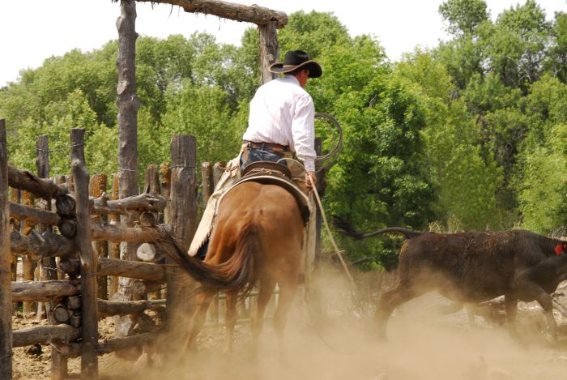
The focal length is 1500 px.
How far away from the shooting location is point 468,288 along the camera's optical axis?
18.2m

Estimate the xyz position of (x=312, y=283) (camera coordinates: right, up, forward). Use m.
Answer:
(0.37, -1.20, 19.14)

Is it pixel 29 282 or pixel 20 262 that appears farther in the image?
pixel 20 262

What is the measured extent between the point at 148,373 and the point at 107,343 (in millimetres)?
474

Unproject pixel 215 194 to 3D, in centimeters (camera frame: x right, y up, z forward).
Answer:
(-62, -4, 1366)

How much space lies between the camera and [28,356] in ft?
48.2

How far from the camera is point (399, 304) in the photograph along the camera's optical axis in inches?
693

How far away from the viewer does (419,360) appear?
615 inches

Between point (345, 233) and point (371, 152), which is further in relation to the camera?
point (371, 152)

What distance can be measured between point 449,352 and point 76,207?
19.4ft

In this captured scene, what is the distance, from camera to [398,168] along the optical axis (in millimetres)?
69000

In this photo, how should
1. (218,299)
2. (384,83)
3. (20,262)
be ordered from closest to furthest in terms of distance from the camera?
(218,299) < (20,262) < (384,83)

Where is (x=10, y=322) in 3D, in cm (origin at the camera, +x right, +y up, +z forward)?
(-169, -82, 927)

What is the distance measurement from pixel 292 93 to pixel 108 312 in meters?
2.63

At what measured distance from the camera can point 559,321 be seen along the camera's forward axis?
758 inches

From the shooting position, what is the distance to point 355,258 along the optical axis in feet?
214

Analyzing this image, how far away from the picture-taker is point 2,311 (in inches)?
356

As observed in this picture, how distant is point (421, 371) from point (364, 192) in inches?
2226

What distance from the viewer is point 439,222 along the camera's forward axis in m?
69.7

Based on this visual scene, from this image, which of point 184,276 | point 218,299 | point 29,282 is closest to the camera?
point 29,282

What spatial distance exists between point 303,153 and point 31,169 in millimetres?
61581

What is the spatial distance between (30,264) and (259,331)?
9.02 metres

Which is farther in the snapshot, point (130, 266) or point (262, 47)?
point (262, 47)
